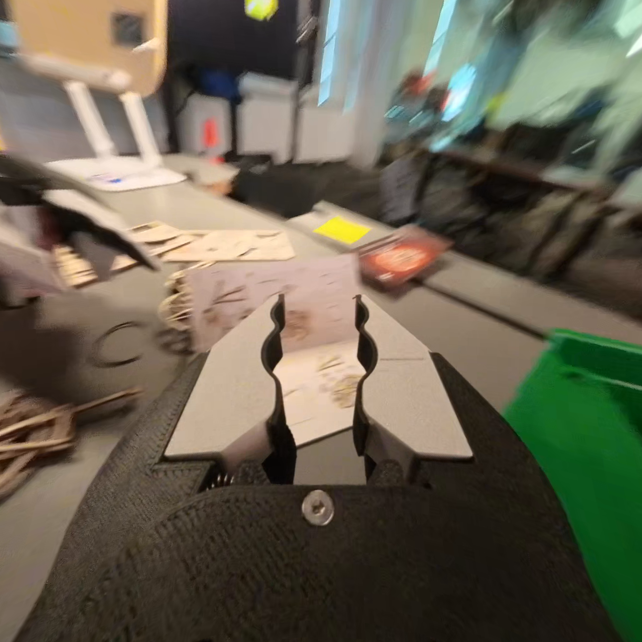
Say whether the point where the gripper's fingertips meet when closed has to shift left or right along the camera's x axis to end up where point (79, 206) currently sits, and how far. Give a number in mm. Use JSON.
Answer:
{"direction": "left", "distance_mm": 184}

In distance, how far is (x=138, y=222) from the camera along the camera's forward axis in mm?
413

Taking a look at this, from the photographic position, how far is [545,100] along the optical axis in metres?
4.322

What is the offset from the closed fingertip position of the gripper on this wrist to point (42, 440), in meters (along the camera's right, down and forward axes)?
(-0.168, 0.086, 0.010)

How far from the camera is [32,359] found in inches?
8.24

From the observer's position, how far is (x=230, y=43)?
1.436 meters

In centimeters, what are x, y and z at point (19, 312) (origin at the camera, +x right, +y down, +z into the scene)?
(-27.2, -0.7, 24.4)

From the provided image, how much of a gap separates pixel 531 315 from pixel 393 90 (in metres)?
5.555

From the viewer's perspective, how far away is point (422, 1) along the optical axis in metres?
4.253

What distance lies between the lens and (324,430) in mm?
200

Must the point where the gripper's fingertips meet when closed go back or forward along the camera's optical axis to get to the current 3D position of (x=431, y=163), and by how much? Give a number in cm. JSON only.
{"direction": "forward", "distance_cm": 205.9}

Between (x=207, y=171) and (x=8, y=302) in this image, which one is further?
(x=207, y=171)

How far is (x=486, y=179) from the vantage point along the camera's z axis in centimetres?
243.0

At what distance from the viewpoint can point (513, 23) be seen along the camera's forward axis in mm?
4228

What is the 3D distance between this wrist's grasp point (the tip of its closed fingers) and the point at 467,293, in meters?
0.327

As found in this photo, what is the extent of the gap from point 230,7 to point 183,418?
2.103m

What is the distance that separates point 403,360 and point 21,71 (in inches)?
124.77

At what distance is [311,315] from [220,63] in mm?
1895

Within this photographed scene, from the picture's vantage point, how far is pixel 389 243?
44.9cm

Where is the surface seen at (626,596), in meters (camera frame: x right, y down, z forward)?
(0.115, 0.104, 0.102)

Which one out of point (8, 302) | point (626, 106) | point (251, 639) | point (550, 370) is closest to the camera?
point (251, 639)

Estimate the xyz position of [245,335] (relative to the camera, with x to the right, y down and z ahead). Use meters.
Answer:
(-0.029, 0.006, 0.102)

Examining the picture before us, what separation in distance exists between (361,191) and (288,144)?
1153mm

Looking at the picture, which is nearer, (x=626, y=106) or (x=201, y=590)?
(x=201, y=590)

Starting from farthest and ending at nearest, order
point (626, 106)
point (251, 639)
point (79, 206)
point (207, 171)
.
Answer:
1. point (626, 106)
2. point (207, 171)
3. point (79, 206)
4. point (251, 639)

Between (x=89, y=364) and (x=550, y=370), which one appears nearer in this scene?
(x=550, y=370)

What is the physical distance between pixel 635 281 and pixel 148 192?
381.8 cm
